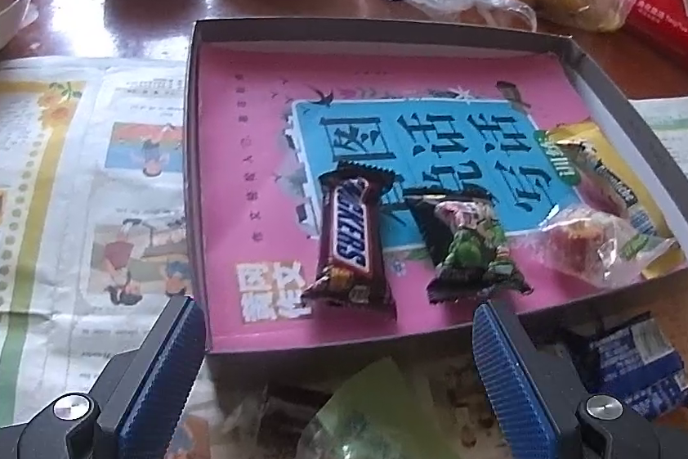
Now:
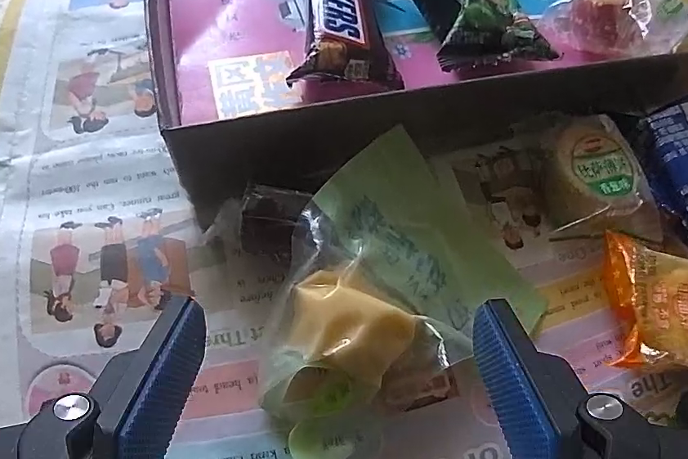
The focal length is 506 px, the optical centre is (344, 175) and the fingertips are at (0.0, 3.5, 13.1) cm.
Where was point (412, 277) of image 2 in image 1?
out of view
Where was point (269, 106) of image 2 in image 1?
[285, 324]
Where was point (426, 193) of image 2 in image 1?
[403, 405]
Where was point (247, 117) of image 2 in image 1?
[271, 344]
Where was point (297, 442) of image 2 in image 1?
out of view
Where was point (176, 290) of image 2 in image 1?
[199, 455]
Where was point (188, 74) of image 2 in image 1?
[216, 273]
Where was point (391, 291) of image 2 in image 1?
out of view
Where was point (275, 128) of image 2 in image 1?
[292, 358]
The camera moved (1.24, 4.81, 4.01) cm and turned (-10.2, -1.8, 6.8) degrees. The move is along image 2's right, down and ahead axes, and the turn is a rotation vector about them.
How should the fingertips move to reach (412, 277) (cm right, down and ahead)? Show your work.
Same point in image 1: out of view, so can't triangulate
Estimated depth: about 13.7 cm
Right of the camera = (x - centre x) * depth / focal length = (412 - 344) * 13.7 / 506 = 1.8 cm
Down from the camera = (y - centre y) * depth / focal length = (277 - 175) * 13.7 / 506 = 2.8 cm
From the fingertips = (right, down, depth) - fingertips = (1.8, 2.8, 13.7) - (0.0, 3.5, 13.1) = (1.8, -0.7, 0.6) cm
Would the fingertips close on that exact spot? maybe
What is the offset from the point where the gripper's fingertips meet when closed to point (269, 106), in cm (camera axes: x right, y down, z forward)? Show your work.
Same point in image 1: (285, 324)
Lens distortion: small
With the camera's turn undone = (285, 324) rotated by (10.2, 1.8, -6.8) degrees = (315, 235)
Shift in y = 235 - 106 = 129 px
Pixels from centre = 235 - 175 = 60 px
Depth = (focal length * move down - pixels from centre * move ahead) / shift = (506 * 4.81 - 60 * 4.01) / 129 = (2433.86 - 240.6) / 129 = 2193.26 / 129 = 17.0 cm
Right of the camera = (x - centre x) * depth / focal length = (269 - 344) * 17.0 / 506 = -2.5 cm
Down from the camera = (y - centre y) * depth / focal length = (106 - 175) * 17.0 / 506 = -2.3 cm
From the fingertips = (right, down, depth) - fingertips = (-2.5, -2.3, 17.0) - (0.0, 3.5, 13.1) = (-2.5, -5.8, 3.9) cm
Would the fingertips close on that exact spot? no
